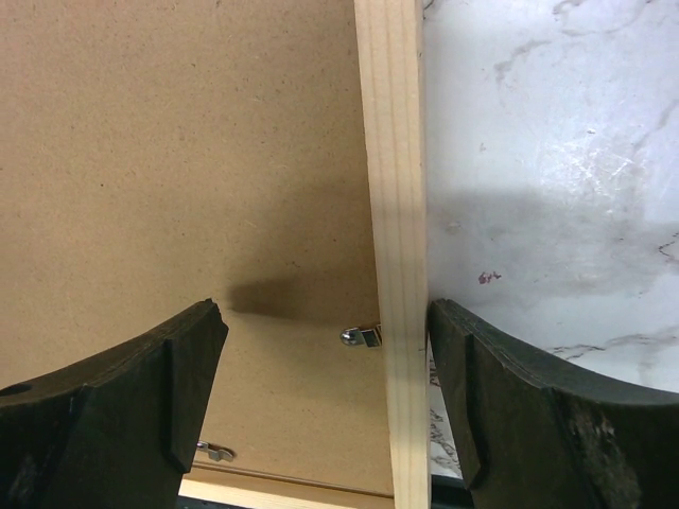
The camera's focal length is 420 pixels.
The metal clip located at (218,453) within 200 millimeters of the fingers' ends? Answer yes or no. -> yes
